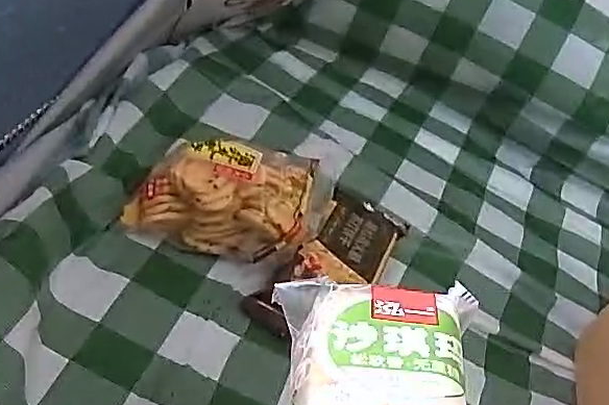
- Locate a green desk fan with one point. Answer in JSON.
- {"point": null}
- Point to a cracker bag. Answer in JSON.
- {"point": [222, 194]}
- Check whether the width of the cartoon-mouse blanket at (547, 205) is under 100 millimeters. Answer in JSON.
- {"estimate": null}
